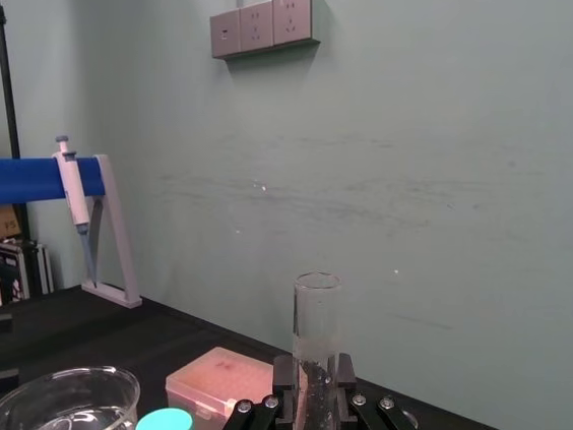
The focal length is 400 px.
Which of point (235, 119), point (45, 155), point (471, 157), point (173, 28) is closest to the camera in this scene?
point (471, 157)

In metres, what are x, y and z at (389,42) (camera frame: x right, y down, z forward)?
(0.180, -0.302, 0.703)

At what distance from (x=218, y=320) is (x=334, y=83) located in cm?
68.4

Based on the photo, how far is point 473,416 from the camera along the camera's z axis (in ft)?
2.31

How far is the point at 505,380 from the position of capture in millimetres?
662

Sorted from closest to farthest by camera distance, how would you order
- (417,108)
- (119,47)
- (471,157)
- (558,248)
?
(558,248), (471,157), (417,108), (119,47)

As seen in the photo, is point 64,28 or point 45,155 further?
point 45,155

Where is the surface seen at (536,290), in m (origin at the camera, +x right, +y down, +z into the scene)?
(0.393, 0.118, 0.617)

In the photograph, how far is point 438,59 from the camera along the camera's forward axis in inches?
25.99

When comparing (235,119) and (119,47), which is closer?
(235,119)

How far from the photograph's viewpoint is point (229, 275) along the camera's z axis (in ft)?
3.40

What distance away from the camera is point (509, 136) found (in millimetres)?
615

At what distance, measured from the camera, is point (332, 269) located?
840 mm

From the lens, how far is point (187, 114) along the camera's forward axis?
1032 millimetres

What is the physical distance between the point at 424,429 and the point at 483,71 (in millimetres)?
523

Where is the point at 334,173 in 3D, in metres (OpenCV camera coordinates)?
(0.097, -0.083, 0.805)

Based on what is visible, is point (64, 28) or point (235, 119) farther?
point (64, 28)

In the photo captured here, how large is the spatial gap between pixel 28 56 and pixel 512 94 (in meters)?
1.62

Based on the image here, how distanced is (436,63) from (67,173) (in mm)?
629

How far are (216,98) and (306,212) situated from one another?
36.0cm

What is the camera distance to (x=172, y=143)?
1.08m

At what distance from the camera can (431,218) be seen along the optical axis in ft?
2.31

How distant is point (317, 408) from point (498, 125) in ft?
2.00
